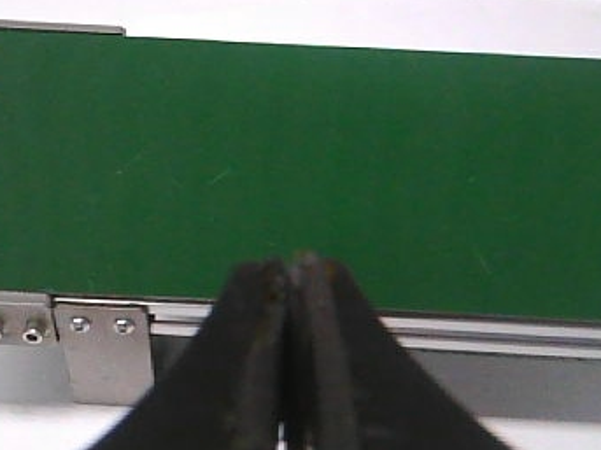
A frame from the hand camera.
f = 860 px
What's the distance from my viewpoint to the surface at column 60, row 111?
35.6 centimeters
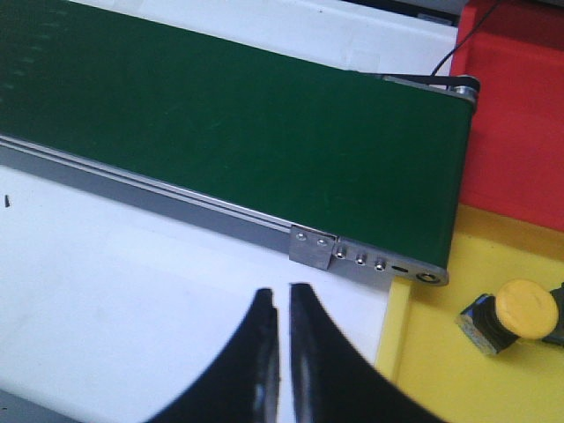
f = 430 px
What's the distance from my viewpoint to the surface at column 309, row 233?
31.3 centimeters
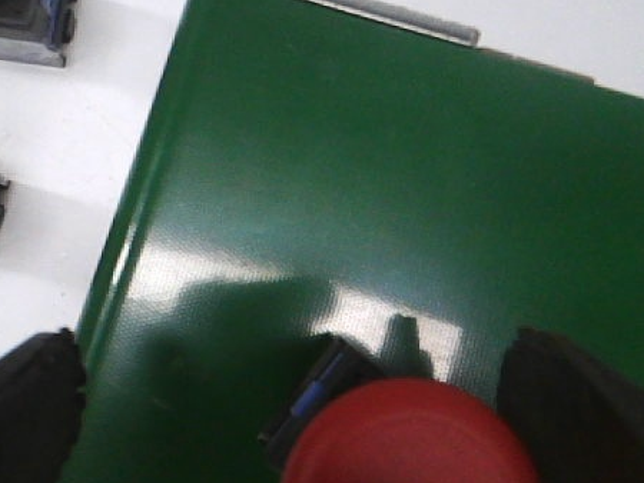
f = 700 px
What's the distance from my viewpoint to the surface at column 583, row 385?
9.4 centimeters
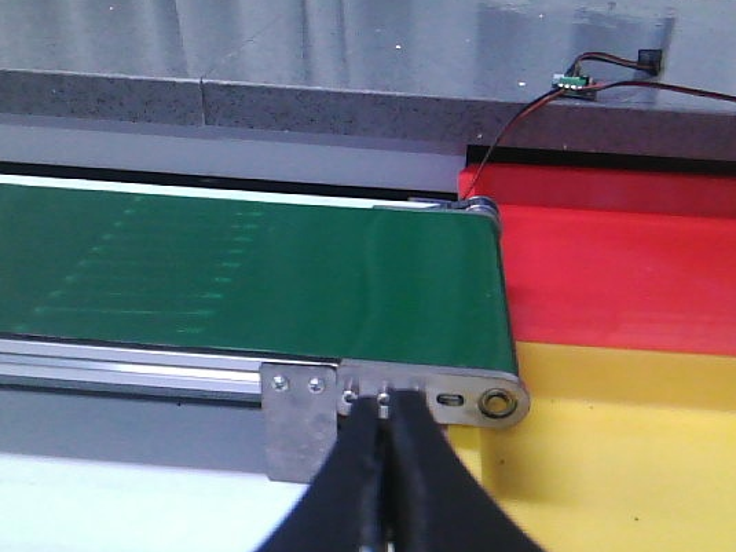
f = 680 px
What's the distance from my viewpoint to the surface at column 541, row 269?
49.2 centimeters
